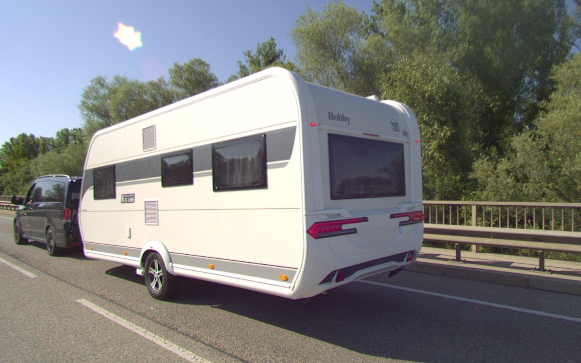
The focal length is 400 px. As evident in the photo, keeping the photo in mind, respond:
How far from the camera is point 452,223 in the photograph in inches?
182

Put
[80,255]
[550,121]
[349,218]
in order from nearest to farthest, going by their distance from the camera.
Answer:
1. [349,218]
2. [80,255]
3. [550,121]

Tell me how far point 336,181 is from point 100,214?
5.15 m

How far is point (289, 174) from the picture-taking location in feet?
12.5

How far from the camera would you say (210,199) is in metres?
4.62

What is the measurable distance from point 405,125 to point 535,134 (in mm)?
6294

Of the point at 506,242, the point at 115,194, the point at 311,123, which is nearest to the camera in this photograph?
the point at 311,123

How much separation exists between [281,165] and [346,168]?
84 centimetres

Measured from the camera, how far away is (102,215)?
688cm

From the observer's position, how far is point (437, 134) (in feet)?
15.3

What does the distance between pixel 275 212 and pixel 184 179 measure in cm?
182

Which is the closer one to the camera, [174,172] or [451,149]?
[451,149]

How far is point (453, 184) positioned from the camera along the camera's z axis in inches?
186

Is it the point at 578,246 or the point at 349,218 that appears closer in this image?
the point at 349,218

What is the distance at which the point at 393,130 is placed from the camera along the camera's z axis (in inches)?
153

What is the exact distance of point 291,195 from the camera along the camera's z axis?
12.1 feet

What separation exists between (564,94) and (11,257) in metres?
13.3

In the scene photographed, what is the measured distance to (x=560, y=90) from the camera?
9382 millimetres

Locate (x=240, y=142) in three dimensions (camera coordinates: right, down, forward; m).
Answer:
(-0.52, -0.40, 4.25)

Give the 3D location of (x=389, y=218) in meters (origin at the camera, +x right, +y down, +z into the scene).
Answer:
(0.90, 0.33, 3.57)

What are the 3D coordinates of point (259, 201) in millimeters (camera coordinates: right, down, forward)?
(-305, 195, 3993)

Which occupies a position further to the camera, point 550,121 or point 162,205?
point 550,121

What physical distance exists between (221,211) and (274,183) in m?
0.93
